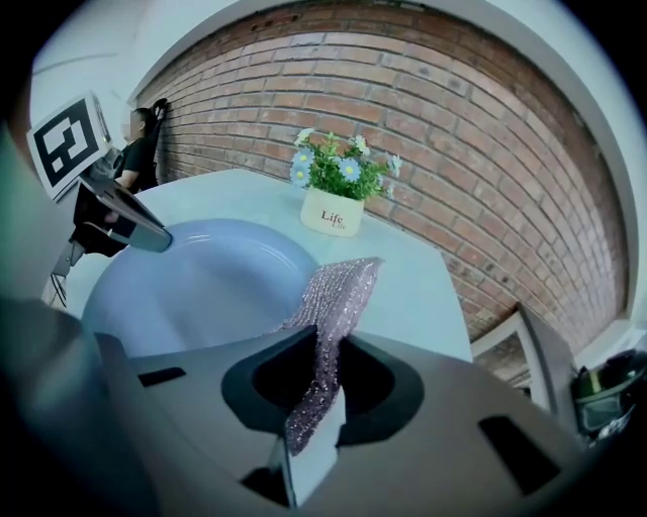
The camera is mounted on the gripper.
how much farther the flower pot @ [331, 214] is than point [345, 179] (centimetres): 6.4
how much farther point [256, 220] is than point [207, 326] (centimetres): 15.2
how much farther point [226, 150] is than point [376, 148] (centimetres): 16.5
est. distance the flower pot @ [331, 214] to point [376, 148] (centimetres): 26.7
